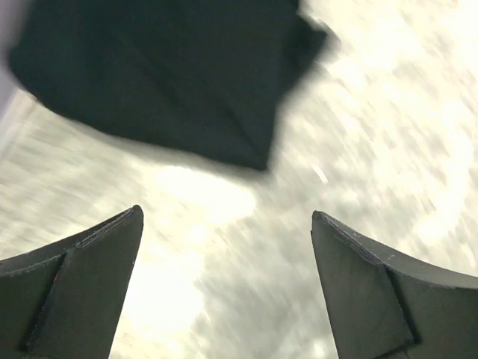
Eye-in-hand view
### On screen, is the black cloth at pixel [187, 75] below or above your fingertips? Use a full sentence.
The black cloth at pixel [187, 75] appears above the fingertips in the picture.

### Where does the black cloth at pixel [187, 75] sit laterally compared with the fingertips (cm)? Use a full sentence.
With respect to the gripper tips, the lateral displacement of the black cloth at pixel [187, 75] is 4.8 centimeters to the left.

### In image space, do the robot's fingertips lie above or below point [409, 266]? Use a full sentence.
In the picture, the robot's fingertips are above point [409, 266].

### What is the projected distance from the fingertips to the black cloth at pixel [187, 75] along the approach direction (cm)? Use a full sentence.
The black cloth at pixel [187, 75] lies ahead of the gripper tips, along the gripper axis, by 18.9 centimeters.

